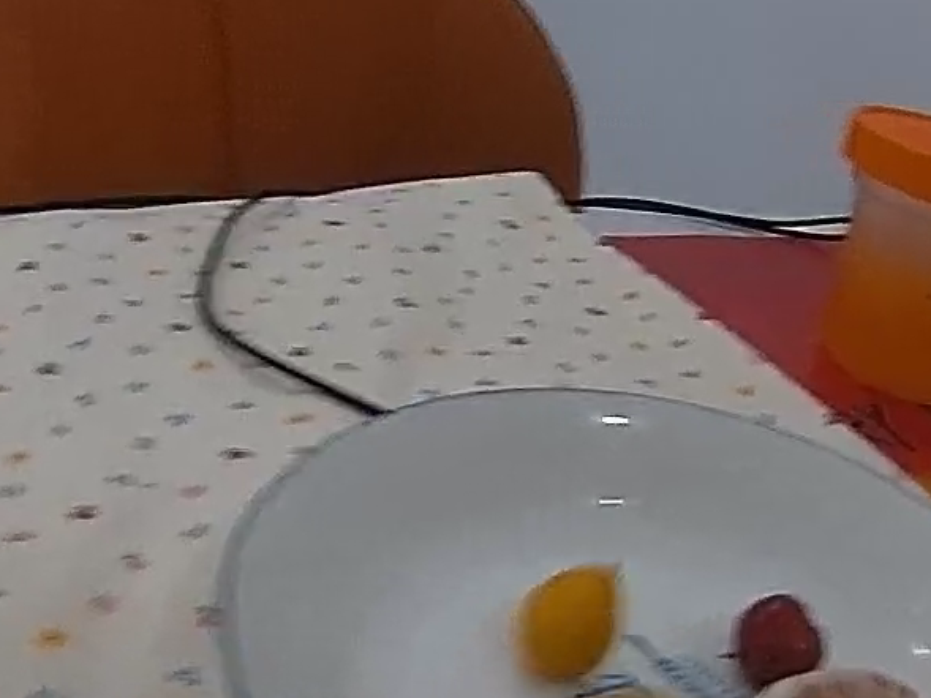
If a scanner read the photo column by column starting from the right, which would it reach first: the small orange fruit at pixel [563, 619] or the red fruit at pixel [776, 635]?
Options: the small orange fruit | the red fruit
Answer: the red fruit
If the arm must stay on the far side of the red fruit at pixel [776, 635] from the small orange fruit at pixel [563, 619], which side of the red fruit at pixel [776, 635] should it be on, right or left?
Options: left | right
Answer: right
